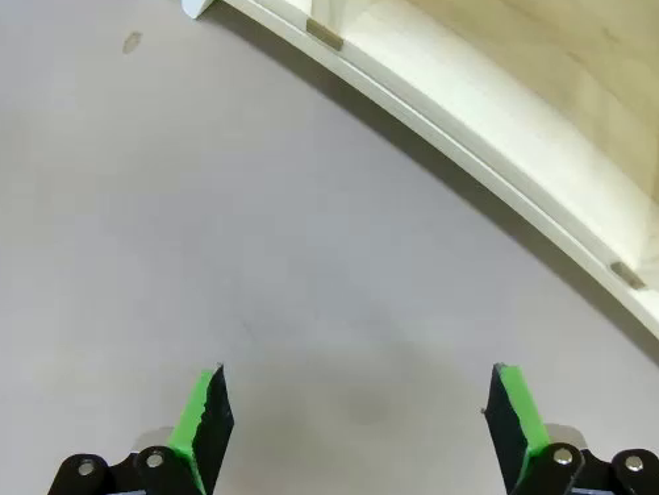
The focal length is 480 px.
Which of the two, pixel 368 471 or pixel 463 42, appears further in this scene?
pixel 368 471

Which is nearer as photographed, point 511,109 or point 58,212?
point 511,109

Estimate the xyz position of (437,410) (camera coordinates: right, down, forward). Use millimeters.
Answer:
(60, 91, 250)

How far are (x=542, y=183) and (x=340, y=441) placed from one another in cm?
16.8

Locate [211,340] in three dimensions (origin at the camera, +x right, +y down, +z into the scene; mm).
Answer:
(-63, 49, 245)

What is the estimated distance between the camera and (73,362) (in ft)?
0.77

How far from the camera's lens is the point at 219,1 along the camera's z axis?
274 millimetres

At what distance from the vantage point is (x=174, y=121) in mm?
260

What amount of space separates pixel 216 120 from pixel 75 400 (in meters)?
0.18

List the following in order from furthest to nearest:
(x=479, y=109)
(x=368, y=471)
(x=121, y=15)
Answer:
(x=121, y=15) > (x=368, y=471) > (x=479, y=109)

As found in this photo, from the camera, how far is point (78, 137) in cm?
25.4

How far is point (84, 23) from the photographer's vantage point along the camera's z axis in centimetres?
26.5

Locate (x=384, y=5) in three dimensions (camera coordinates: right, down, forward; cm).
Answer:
(2.5, -11.4, 20.3)

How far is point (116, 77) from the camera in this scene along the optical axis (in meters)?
0.26

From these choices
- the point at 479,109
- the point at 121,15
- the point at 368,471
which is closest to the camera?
the point at 479,109

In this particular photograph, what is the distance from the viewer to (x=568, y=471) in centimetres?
8.3

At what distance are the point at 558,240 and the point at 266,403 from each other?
6.87 inches

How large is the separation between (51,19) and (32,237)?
0.506 feet

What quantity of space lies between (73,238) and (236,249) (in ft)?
0.32

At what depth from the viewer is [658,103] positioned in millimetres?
216

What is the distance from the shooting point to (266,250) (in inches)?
10.02

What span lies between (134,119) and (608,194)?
0.26 metres

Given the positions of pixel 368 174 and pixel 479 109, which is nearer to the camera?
pixel 479 109
